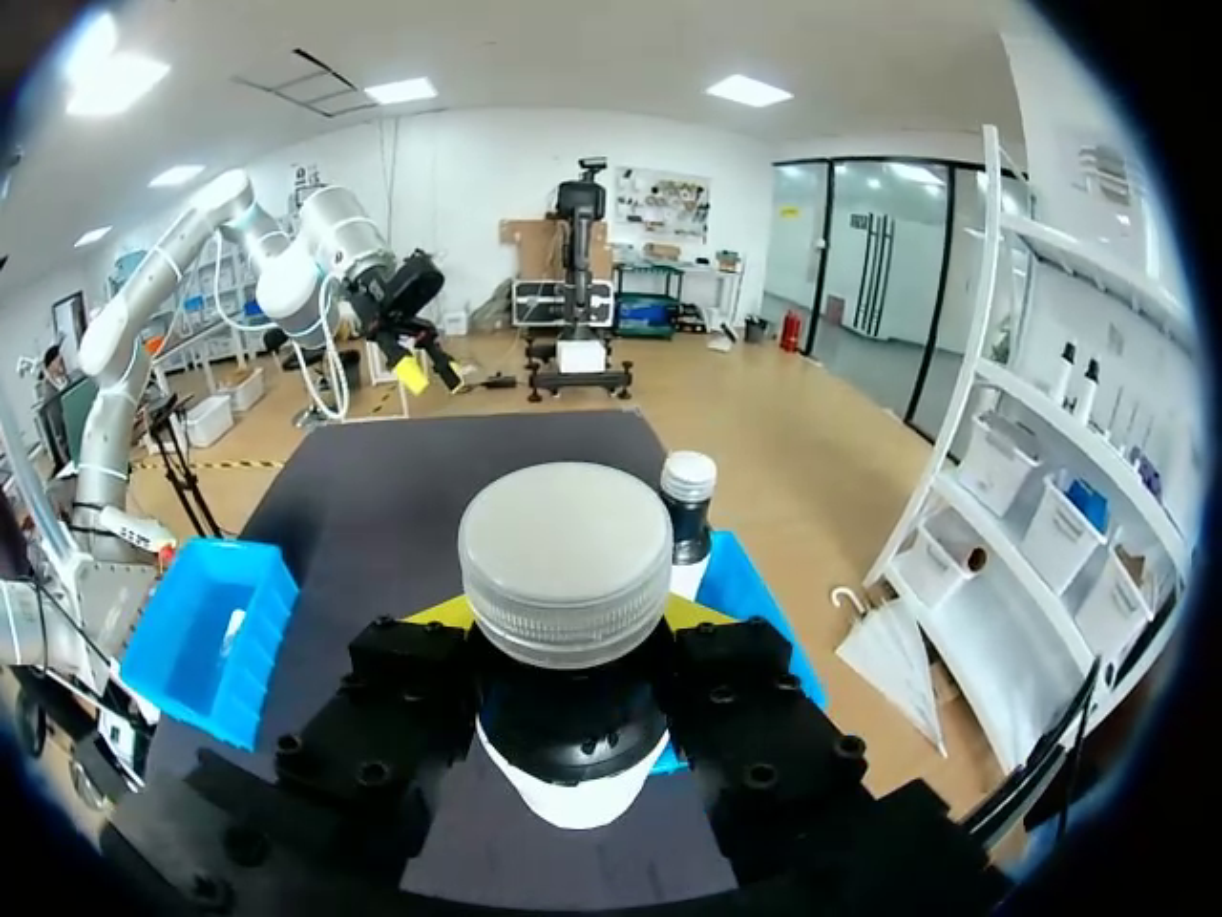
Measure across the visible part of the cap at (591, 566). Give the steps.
True size ≈ 4.3 cm
Edges: (461, 566), (671, 566)
Size in pixels = 671 − 461 = 210 px
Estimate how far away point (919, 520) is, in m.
1.087
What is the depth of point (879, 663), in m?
0.952
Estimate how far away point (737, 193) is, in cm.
391.2
